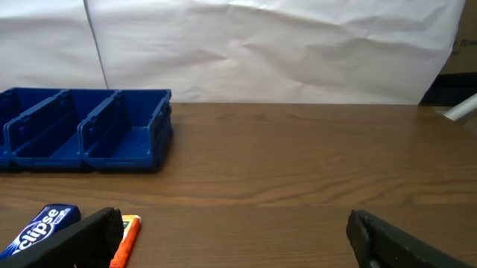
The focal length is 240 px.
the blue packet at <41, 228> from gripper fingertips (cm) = 26
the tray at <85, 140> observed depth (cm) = 34
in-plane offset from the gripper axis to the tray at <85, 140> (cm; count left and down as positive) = (+22, +9)
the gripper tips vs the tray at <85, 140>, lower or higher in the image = lower
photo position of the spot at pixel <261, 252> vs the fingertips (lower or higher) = lower
